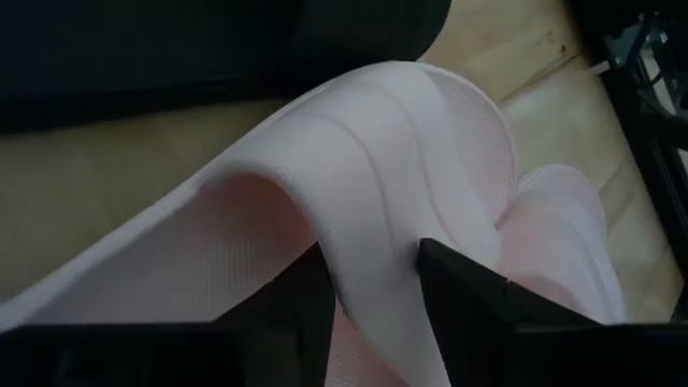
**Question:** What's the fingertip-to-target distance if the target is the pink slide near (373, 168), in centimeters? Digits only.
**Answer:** 2.9

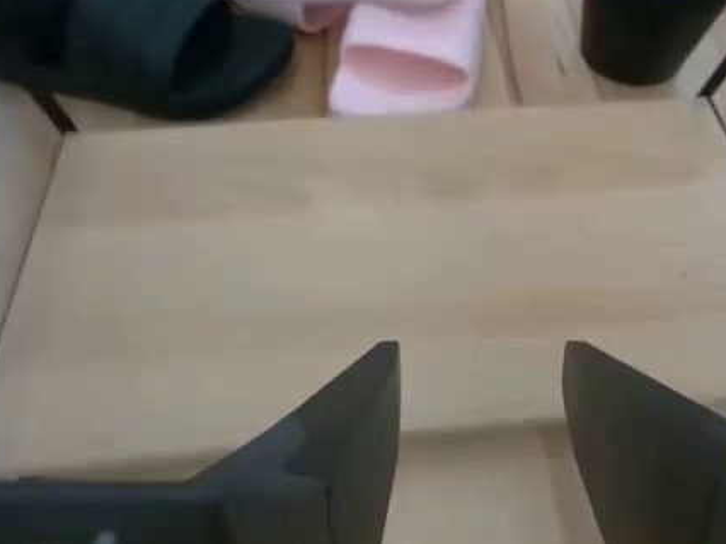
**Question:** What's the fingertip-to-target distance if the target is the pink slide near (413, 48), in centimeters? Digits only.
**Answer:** 31.5

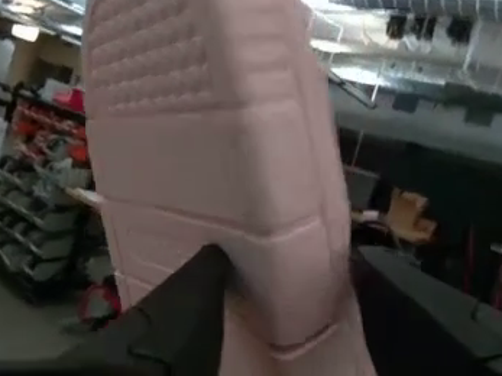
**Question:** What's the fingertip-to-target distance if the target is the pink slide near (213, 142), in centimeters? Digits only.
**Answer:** 3.6

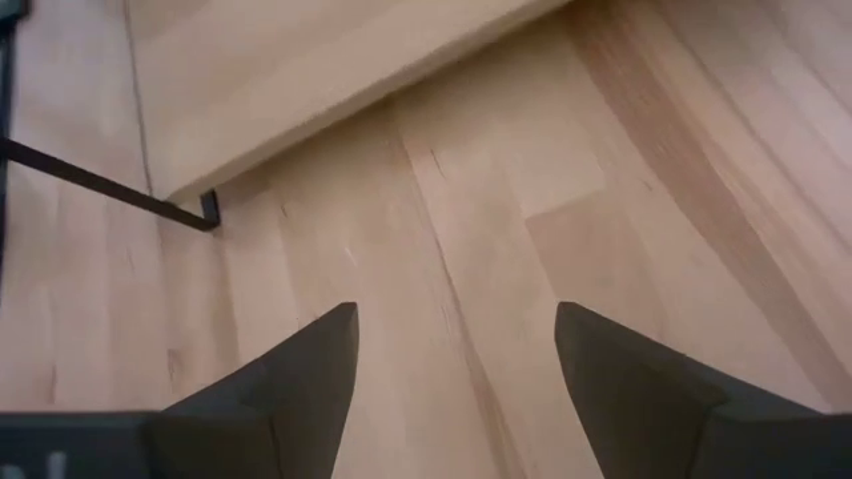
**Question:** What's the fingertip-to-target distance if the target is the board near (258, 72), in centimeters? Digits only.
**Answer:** 21.2

